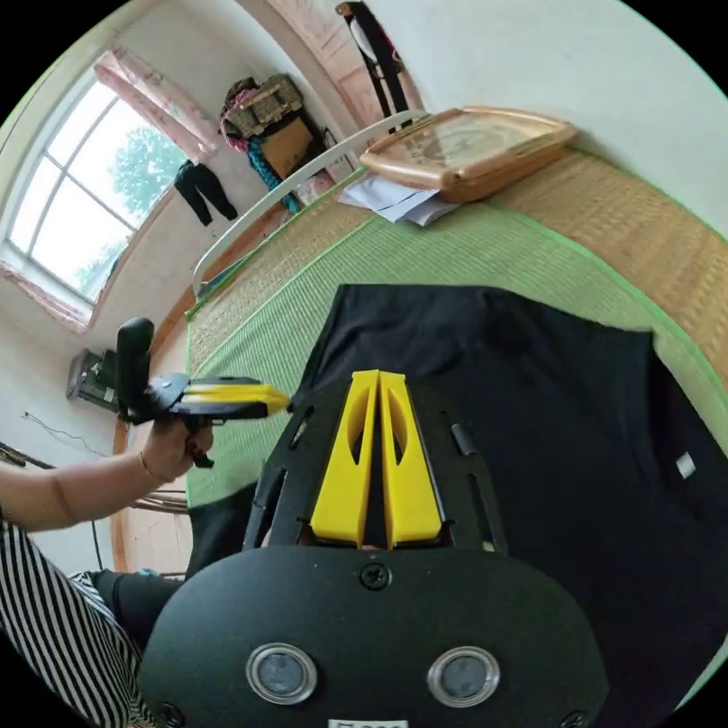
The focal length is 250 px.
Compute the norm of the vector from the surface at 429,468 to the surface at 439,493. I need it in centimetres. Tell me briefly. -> About 1 centimeter, straight-line.
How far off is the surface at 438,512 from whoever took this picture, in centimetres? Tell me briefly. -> Approximately 6 centimeters.
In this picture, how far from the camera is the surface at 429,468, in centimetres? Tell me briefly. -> Estimated at 7 centimeters.
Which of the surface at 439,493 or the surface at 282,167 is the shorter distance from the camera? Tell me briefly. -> the surface at 439,493
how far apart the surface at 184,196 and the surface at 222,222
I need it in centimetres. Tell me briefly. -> roughly 68 centimeters
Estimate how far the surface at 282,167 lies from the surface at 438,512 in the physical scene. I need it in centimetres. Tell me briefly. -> Straight line: 325 centimeters.
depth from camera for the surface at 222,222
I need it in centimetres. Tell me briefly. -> About 290 centimeters.
